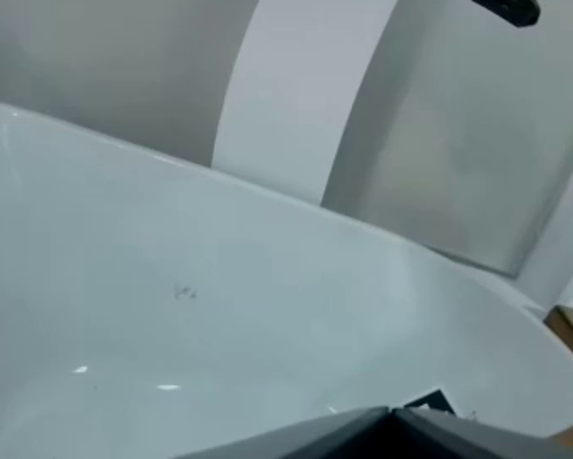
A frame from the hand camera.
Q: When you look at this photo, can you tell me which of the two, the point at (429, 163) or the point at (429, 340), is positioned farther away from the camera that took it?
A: point at (429, 163)
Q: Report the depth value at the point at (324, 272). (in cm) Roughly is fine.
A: 47
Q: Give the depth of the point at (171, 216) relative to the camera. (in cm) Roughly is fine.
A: 46
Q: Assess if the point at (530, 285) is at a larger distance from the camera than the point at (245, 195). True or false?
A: true
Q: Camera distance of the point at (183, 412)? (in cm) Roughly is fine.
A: 45
